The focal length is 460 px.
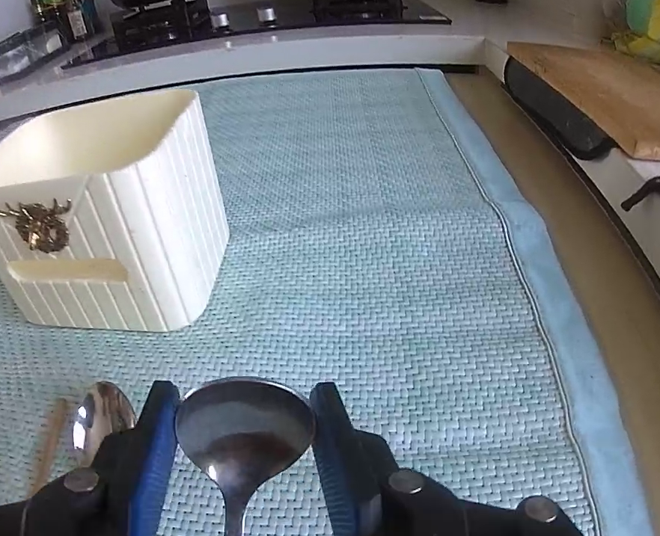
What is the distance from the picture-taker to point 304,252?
1.150ft

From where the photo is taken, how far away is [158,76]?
2.212ft

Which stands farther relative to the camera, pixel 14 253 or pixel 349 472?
pixel 14 253

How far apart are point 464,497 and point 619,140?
31.8cm

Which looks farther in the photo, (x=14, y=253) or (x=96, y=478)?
(x=14, y=253)

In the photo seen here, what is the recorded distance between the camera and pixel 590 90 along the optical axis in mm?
401

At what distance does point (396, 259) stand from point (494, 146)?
0.23 metres

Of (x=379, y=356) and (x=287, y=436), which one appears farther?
(x=379, y=356)

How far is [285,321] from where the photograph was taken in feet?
0.97

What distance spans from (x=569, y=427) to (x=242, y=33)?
76.1 cm

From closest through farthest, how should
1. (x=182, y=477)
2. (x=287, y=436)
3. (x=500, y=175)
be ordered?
(x=287, y=436)
(x=182, y=477)
(x=500, y=175)

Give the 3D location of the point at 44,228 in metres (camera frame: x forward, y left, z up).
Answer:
(0.229, 0.164, 0.024)

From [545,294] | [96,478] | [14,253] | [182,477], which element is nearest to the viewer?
[96,478]

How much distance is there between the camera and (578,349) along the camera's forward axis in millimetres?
267

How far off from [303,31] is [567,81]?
45.4cm

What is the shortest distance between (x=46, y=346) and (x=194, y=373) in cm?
12.3

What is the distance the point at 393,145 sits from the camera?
0.48m

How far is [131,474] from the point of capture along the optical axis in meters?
0.07

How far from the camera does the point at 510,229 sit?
35.5 cm

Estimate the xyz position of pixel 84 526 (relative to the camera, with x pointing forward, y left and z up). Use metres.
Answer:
(0.060, 0.039, -0.044)

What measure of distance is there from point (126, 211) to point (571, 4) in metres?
0.88

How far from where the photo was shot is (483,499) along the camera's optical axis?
201 mm

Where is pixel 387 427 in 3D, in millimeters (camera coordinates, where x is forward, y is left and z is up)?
(237, -33, -85)
